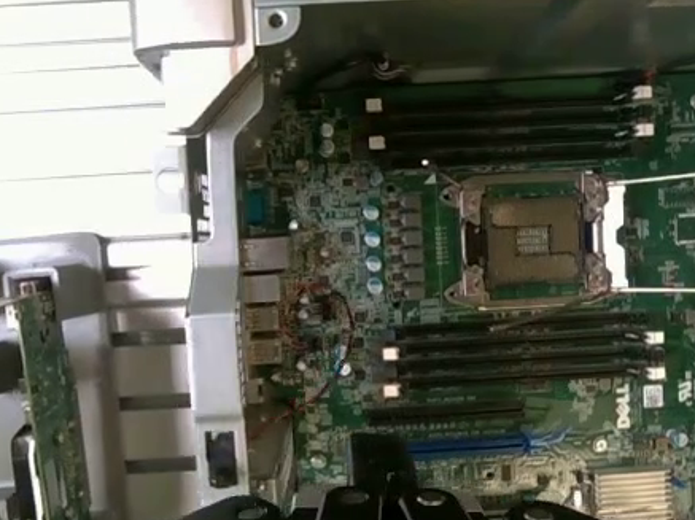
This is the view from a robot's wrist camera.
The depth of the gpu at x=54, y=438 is 31cm.
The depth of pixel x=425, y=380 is 36cm.
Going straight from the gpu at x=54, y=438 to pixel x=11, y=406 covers 8cm.
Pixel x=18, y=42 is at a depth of 37cm.
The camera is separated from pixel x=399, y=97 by 35cm.
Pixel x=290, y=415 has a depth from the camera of 35cm.
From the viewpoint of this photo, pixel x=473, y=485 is 36cm away.
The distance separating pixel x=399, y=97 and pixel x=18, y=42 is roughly 23cm.
